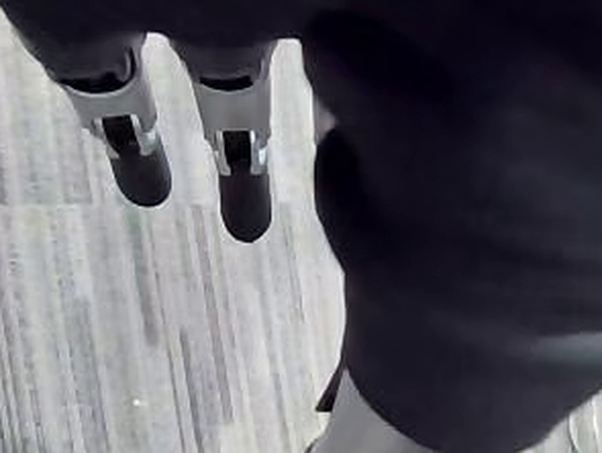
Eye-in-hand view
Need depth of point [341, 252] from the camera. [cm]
8.3 cm.
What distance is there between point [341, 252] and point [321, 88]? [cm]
2.1 cm.
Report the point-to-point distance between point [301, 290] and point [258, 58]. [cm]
64.7 cm.
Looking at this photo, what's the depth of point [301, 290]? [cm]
77.1 cm.
